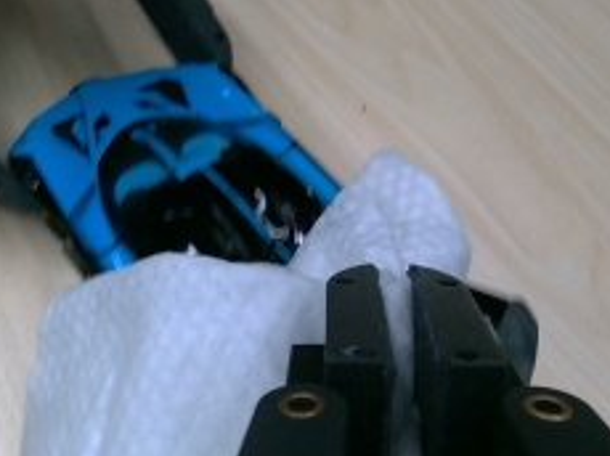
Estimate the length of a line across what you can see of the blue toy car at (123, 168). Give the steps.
Actual size ≈ 7.5 cm
Opposite edges: (20, 175), (311, 158)
Apparent size = sqrt((311 - 20)^2 + (175 - 158)^2) = 291 px
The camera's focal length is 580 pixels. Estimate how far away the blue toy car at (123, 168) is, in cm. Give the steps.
Depth = focal length * actual size / apparent size = 580 * 7.5 / 291 = 14.9 cm
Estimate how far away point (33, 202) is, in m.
0.145
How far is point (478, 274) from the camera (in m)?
0.168
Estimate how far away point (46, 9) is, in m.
0.210
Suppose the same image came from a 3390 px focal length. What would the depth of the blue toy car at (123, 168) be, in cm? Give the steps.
Depth = focal length * actual size / apparent size = 3390 * 7.5 / 291 = 87.4 cm
